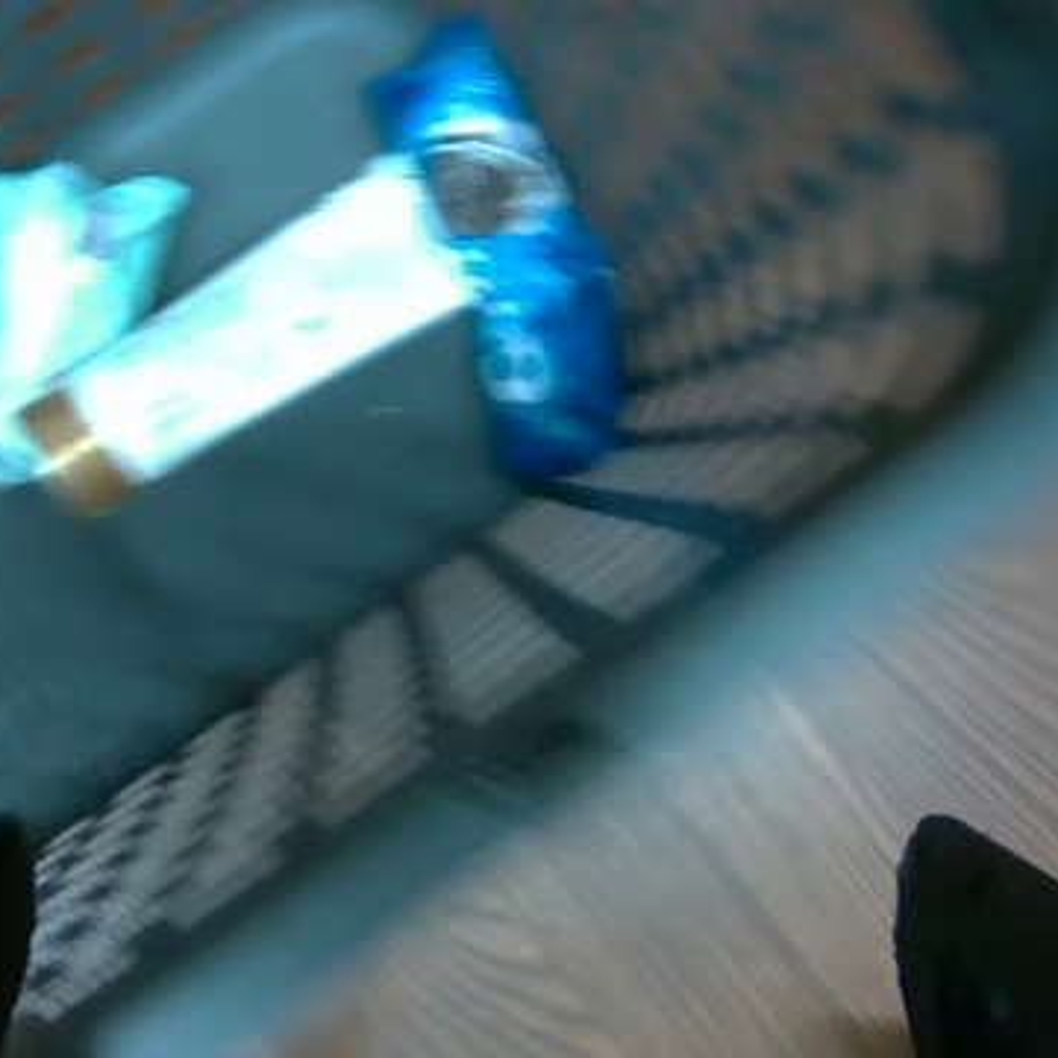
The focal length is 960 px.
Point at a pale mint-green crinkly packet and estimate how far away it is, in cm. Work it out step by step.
Pixel: (69, 236)
Endpoints: (20, 482), (74, 166)
Size in pixels = sqrt((74 - 20)^2 + (482 - 166)^2) = 321 px
True size ≈ 12.6 cm
Distance = focal length * true size / size in pixels = 960 * 12.6 / 321 = 37.7 cm
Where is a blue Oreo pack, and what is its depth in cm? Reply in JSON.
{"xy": [445, 104], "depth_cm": 35.8}
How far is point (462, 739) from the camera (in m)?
0.183
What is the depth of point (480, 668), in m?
0.221
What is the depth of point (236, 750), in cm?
31.0
